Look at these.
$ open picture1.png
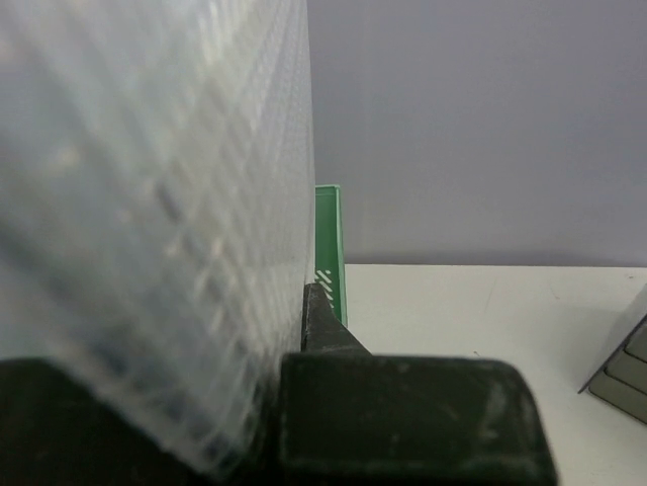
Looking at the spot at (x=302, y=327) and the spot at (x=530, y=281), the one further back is the spot at (x=530, y=281).
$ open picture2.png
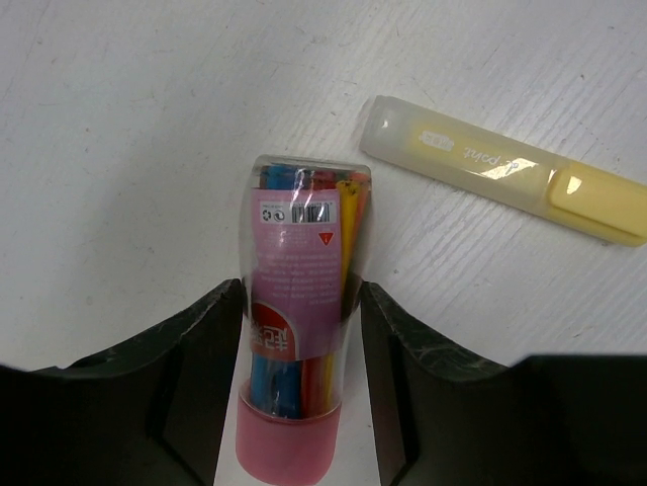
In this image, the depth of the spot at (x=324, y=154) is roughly 0.166 m.
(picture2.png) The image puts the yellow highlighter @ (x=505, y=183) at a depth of 0.153 m.
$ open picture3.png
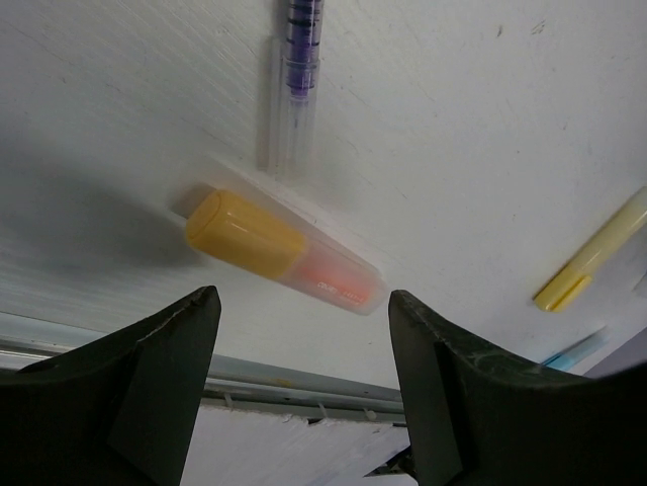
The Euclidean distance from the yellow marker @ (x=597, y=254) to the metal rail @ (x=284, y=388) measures 0.256 m.
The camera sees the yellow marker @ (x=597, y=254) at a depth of 0.301 m.
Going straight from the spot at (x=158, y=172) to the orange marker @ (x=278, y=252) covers 0.050 m.
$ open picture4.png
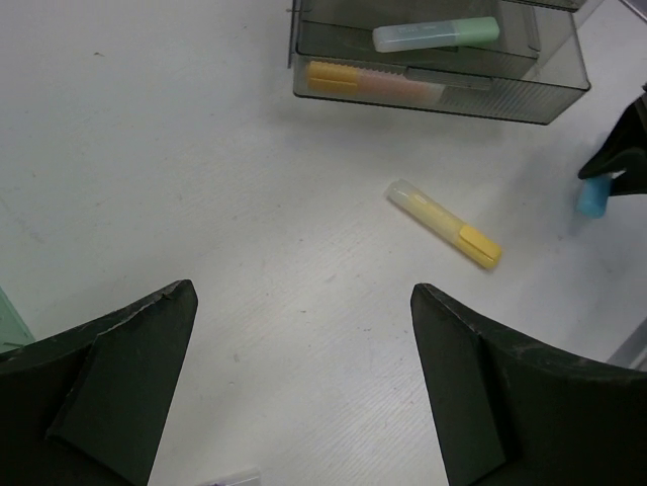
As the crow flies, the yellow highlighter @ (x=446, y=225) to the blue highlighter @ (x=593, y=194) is 0.143 m.
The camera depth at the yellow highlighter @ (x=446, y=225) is 0.366 m.
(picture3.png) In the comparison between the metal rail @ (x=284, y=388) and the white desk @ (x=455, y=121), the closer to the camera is the white desk.
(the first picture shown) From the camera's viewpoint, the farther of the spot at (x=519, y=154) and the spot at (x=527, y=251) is the spot at (x=527, y=251).
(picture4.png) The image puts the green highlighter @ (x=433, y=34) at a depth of 0.356 m.
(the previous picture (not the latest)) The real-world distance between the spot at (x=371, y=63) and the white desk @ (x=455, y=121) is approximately 0.053 m.
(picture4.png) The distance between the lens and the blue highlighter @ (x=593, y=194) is 0.369 m.
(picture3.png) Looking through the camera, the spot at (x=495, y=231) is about 0.236 m away.
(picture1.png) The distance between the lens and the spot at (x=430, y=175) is 0.571 m.
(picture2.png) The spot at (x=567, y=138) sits 0.157 m from the camera.
